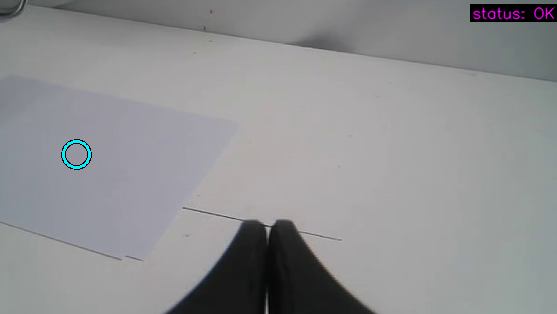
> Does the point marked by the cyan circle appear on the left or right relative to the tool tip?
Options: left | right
left
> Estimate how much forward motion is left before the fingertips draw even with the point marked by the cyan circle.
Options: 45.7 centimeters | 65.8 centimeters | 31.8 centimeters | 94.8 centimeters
31.8 centimeters
